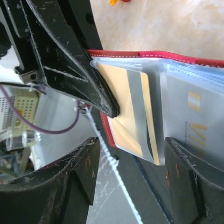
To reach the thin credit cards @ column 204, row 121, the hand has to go right.
